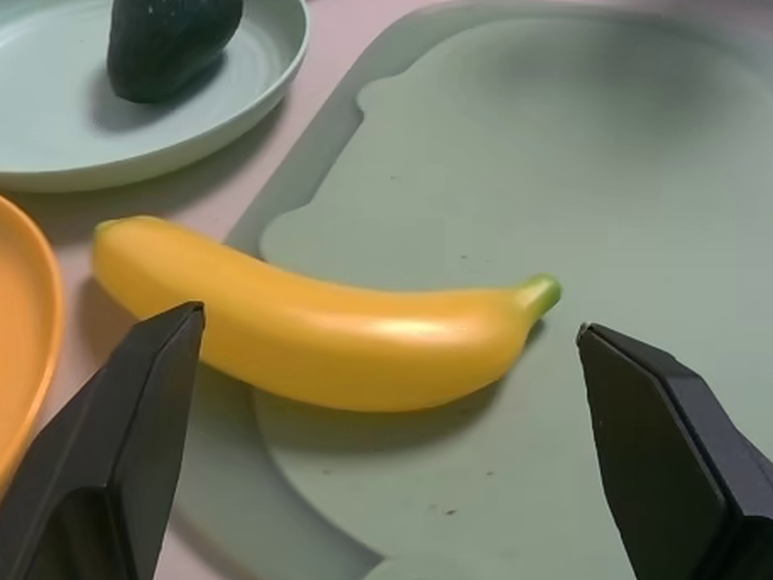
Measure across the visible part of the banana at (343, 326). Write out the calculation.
True span ≈ 12.7 cm
Edges: (110, 292), (518, 353)
Span in pixels = √((518 − 110)² + (353 − 292)²) = 413 px
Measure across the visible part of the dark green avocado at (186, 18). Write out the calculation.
True span ≈ 5.7 cm
Edges: (112, 11), (238, 24)
Span in pixels = √((238 − 112)² + (24 − 11)²) = 127 px
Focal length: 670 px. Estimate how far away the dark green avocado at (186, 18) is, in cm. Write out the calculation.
Distance from the camera = focal length × true span ÷ span in pixels = 670 × 5.7 ÷ 127 = 30.1 cm
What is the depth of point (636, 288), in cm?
22.1
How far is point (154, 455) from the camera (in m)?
0.091
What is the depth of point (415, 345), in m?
0.183
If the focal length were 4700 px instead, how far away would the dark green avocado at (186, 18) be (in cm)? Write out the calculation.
Distance from the camera = focal length × true span ÷ span in pixels = 4700 × 5.7 ÷ 127 = 210.9 cm
